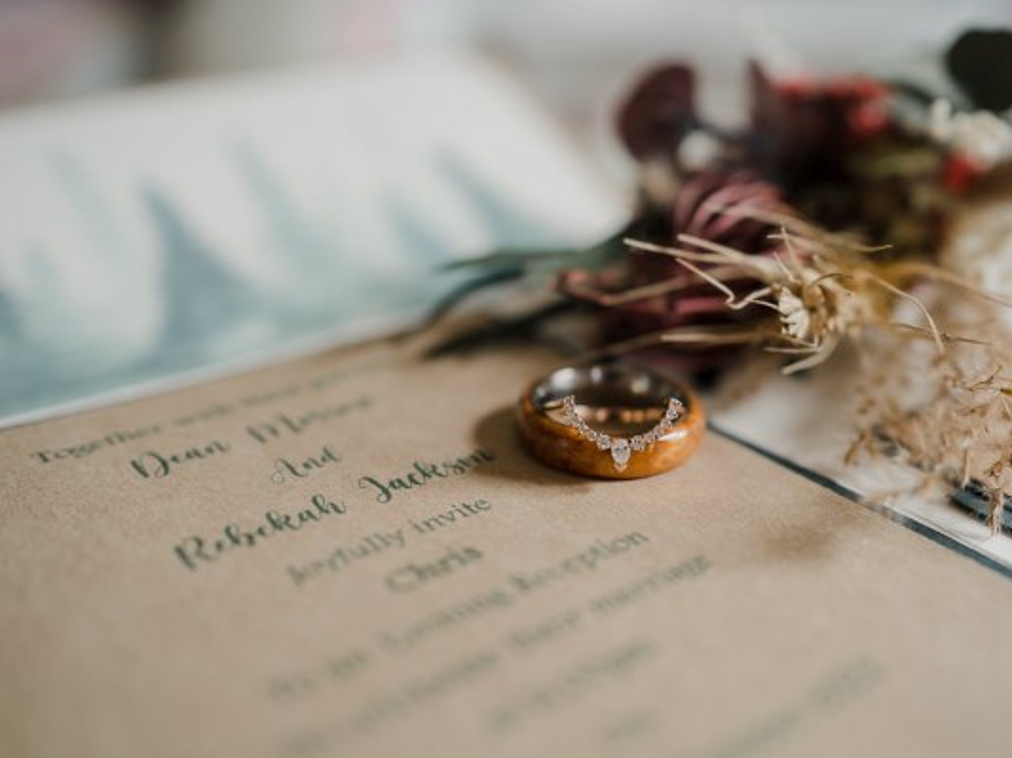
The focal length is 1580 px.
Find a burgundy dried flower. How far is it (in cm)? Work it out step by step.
Location: (726, 209)
Edges: (673, 206), (785, 211)
Span in pixels = sqrt((785 - 673)**2 + (211 - 206)**2) = 112 px
Physical span ~ 1.6 cm
Depth = focal length * physical span / span in pixels = 1580 * 1.6 / 112 = 22.6 cm
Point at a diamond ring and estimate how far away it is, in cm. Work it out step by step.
Location: (610, 420)
Edges: (517, 415), (703, 426)
Span in pixels = sqrt((703 - 517)**2 + (426 - 415)**2) = 186 px
Physical span ~ 2.4 cm
Depth = focal length * physical span / span in pixels = 1580 * 2.4 / 186 = 20.4 cm
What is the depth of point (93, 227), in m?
0.241
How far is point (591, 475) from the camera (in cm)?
19.9
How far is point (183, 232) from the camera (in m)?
0.247
